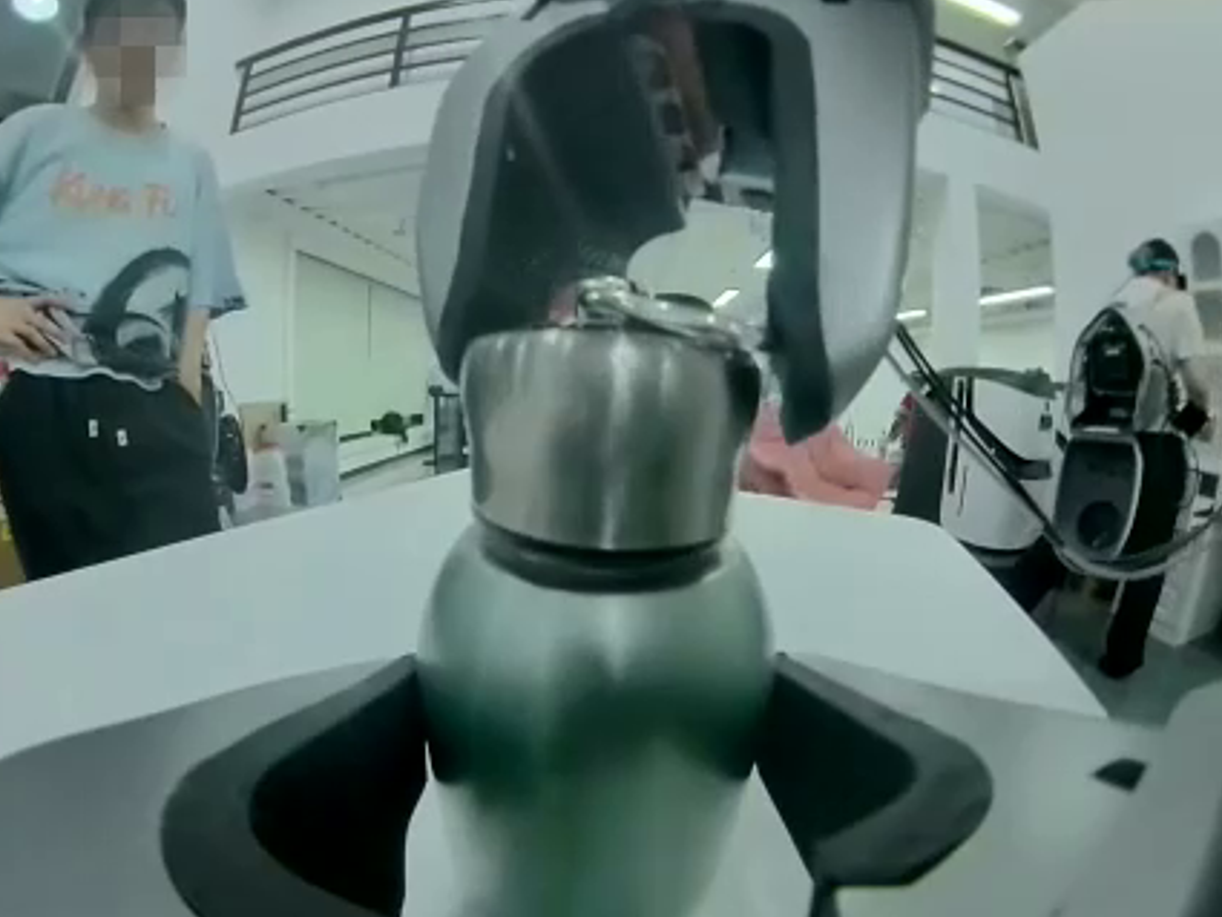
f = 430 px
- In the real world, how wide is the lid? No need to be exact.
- About 50 millimetres.
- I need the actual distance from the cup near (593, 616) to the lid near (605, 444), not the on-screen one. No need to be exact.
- About 29 millimetres.
